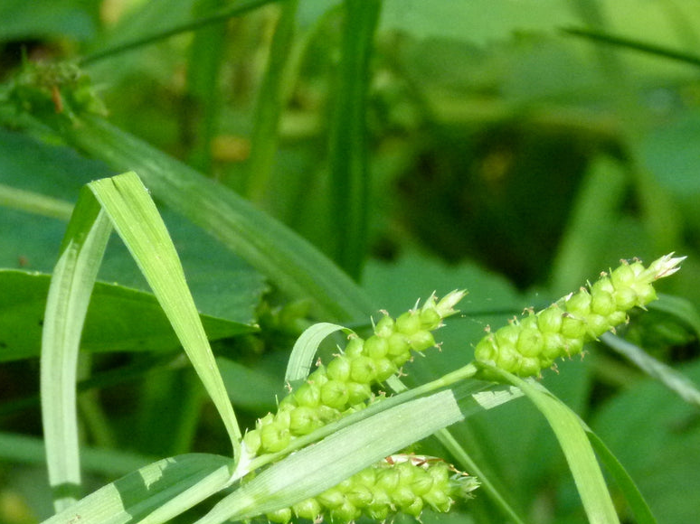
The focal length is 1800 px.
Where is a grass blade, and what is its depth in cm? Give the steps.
Position in the image: (69, 341)
Edge pixels: (55, 503), (87, 187)
Apparent size = √((87 − 55)² + (503 − 187)²) = 318 px
Actual size ≈ 2.3 cm
Distance from the camera = focal length × actual size ÷ apparent size = 1800 × 2.3 ÷ 318 = 13.0 cm
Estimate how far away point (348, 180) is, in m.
0.177
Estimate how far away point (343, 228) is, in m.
0.180
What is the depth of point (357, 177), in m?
0.178
